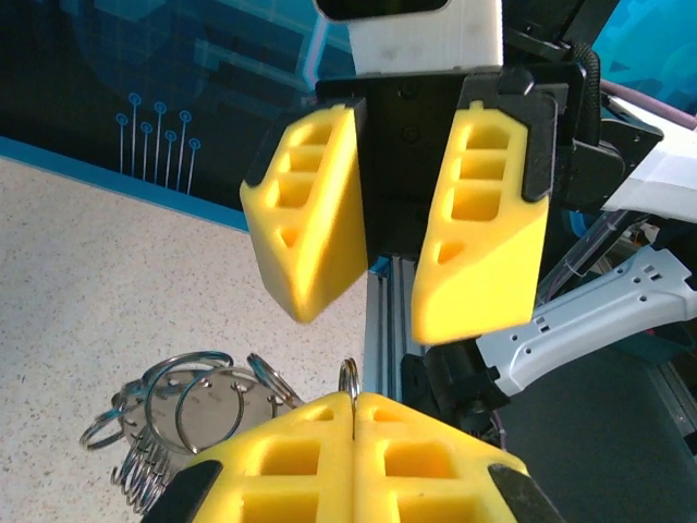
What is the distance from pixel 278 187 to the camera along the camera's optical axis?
4.45 inches

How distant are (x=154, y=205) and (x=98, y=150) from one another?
5.24 inches

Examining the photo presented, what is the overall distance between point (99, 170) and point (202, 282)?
290mm

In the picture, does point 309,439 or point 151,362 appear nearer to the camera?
point 309,439

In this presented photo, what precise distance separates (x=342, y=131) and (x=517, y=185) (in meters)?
0.051

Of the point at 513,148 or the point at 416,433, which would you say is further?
the point at 513,148

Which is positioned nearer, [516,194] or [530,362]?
[516,194]

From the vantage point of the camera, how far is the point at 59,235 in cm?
55.1

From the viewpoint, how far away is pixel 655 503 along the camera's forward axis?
56.6cm

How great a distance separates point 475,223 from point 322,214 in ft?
0.121

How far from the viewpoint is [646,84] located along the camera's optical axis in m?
0.550

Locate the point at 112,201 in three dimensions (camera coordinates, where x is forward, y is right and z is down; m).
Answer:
(0.627, -0.351, -0.089)

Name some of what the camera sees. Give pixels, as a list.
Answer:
- keyring [349, 377]

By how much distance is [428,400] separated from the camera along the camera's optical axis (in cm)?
49.5

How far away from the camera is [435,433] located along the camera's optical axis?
0.236ft

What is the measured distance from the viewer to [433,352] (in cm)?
46.7

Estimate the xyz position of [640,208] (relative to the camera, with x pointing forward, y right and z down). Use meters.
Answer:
(0.271, 0.189, -0.034)

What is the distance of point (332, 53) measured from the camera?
552 millimetres
